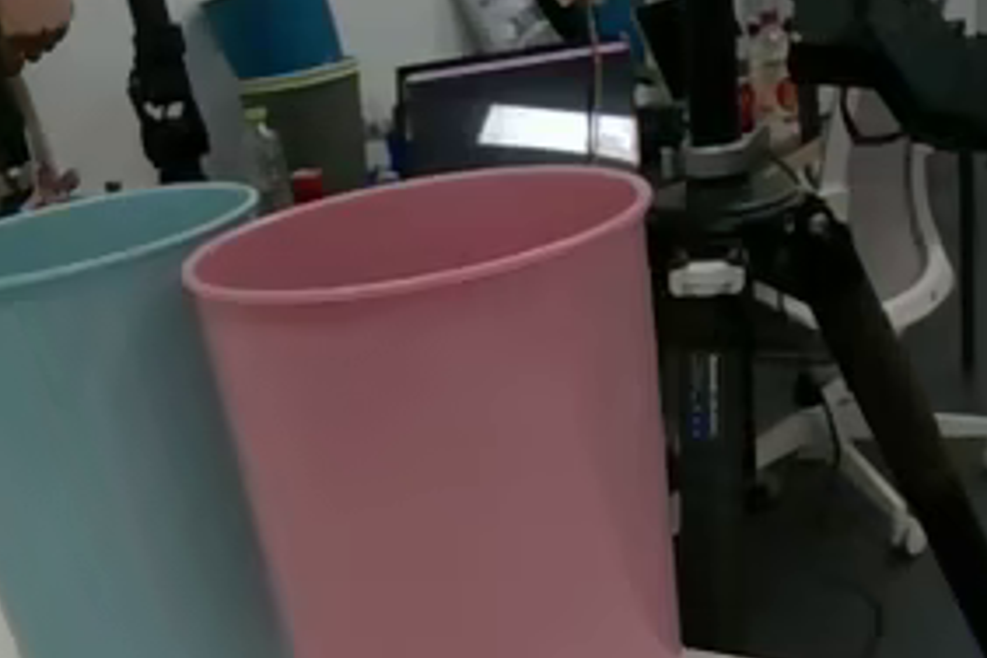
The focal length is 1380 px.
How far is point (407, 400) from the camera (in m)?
0.420
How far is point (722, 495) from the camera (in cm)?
82.5
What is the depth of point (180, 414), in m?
0.554
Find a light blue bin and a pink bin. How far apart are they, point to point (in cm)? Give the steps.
Light blue bin: at (75, 404), depth ≈ 53.8 cm
Pink bin: at (456, 449), depth ≈ 42.7 cm
Gap across the image ≈ 14.6 cm
Depth gap = 53.8 − 42.7 = 11.1 cm
Straight-line distance = √(gap across the image² + depth gap²) = √(14.6² + 11.1²) = 18.3 cm
